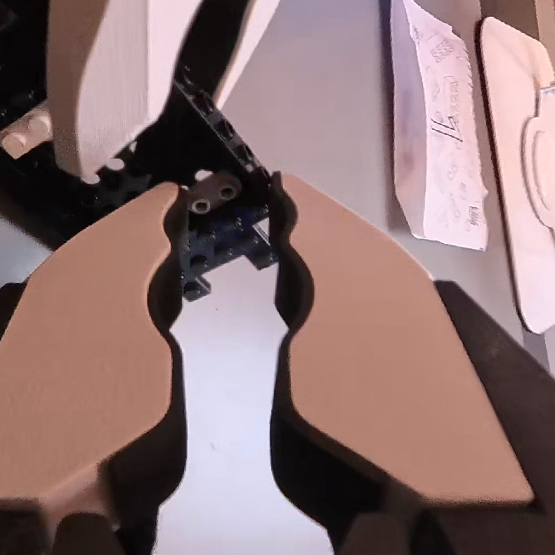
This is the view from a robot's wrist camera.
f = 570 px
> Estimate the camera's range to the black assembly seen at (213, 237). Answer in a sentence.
The z-distance from the camera to the black assembly seen at (213, 237) is 14.0 centimeters.
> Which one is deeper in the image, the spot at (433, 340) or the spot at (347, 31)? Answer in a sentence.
Out of the spot at (347, 31) and the spot at (433, 340), the one further from the camera is the spot at (347, 31).
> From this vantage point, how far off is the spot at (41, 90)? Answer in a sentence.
Along the camera's viewing axis, the spot at (41, 90) is 11.7 centimeters out.
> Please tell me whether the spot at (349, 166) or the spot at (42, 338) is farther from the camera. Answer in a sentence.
Of the spot at (349, 166) and the spot at (42, 338), the one with the larger depth is the spot at (349, 166).
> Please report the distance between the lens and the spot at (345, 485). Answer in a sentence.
From the lens, the spot at (345, 485) is about 7.1 centimeters away.
